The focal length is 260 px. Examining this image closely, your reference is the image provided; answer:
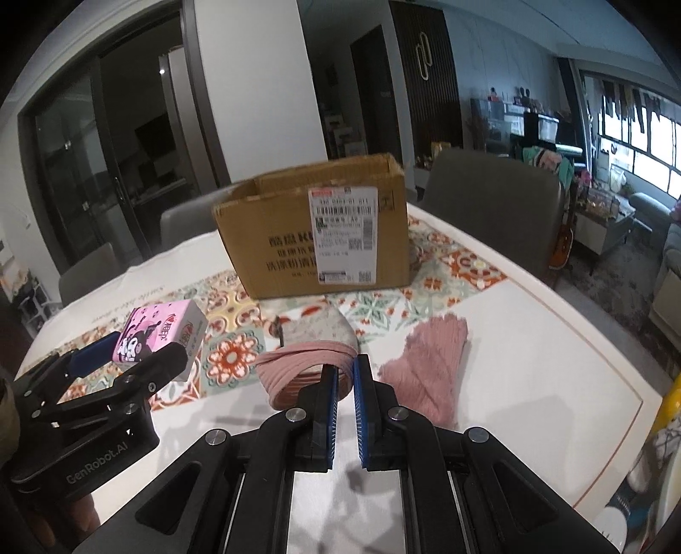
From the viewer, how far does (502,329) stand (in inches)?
10.13

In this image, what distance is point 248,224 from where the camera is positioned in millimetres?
292

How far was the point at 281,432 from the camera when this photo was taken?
7.0 cm

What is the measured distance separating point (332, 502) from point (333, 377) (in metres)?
0.138

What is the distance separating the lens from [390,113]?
245.8cm

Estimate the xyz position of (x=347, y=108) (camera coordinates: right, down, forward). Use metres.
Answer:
(0.056, -2.706, 3.162)

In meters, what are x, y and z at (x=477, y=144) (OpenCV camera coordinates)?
(1.473, -1.651, 2.289)

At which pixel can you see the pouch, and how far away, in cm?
[319, 330], 27.9 cm

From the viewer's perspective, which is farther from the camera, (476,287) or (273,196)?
(476,287)

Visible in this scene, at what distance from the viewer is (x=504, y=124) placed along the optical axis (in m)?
2.267

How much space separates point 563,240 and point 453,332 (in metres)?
1.375

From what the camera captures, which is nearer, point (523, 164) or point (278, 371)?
point (278, 371)

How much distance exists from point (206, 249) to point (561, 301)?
723mm

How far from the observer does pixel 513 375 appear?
0.210 meters

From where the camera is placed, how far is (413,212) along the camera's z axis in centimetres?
53.3

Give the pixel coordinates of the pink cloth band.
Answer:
(298,367)

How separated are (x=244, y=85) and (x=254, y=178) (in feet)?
3.961

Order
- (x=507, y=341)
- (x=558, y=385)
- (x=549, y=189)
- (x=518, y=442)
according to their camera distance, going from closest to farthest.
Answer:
(x=518, y=442) → (x=558, y=385) → (x=507, y=341) → (x=549, y=189)

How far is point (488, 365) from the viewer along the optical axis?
22.7cm
